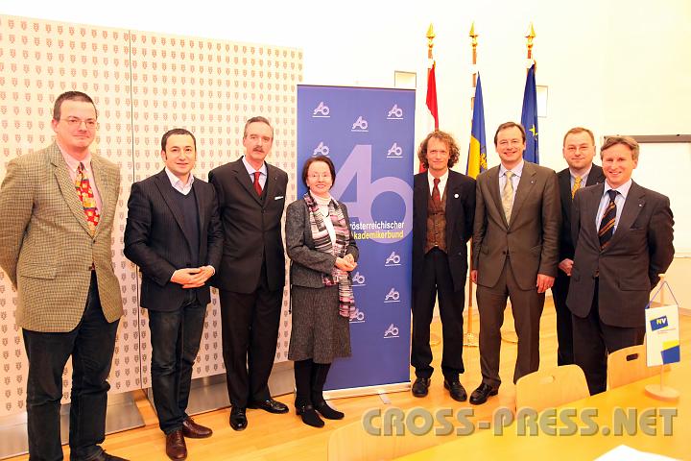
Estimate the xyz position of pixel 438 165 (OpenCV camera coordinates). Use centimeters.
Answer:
(62, -43, 357)

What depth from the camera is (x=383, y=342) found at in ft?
12.4

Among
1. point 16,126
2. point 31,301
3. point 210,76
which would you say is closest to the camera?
point 31,301

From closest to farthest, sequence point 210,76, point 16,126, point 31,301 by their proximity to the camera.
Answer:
point 31,301 < point 16,126 < point 210,76

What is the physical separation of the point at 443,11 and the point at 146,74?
11.5ft

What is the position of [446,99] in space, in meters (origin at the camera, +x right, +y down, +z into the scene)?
(1.11, -1.43, 5.83)

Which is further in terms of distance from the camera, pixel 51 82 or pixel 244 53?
pixel 244 53

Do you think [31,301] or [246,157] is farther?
[246,157]

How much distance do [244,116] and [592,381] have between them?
284 cm

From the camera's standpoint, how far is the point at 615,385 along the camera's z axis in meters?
2.16

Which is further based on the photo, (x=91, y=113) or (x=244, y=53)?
(x=244, y=53)

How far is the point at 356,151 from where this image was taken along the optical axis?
354 cm

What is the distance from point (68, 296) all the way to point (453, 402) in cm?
253

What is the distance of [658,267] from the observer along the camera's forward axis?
112 inches

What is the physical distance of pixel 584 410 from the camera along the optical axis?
180 centimetres

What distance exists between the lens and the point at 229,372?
328 centimetres

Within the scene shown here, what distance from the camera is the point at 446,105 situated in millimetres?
5828

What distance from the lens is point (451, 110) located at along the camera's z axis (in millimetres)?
5855

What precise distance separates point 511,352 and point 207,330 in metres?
2.73

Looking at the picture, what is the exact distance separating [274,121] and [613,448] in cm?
308

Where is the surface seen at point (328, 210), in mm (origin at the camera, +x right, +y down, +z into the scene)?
(-102, -120, 3248)

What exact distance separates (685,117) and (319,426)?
564 centimetres

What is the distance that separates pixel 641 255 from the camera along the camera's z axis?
2807mm
